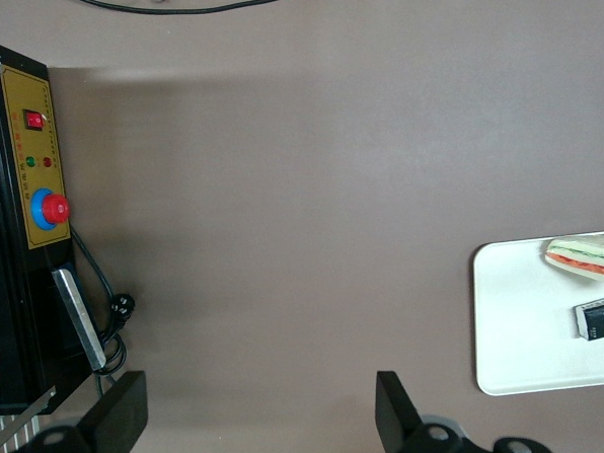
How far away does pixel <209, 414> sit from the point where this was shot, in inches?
24.7 in

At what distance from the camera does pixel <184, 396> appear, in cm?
62.3 cm

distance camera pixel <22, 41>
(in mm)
544 mm

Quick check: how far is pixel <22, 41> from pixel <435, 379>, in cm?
79.3 cm

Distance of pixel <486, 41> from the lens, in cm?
57.3 cm

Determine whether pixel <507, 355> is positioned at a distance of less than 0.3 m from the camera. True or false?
False

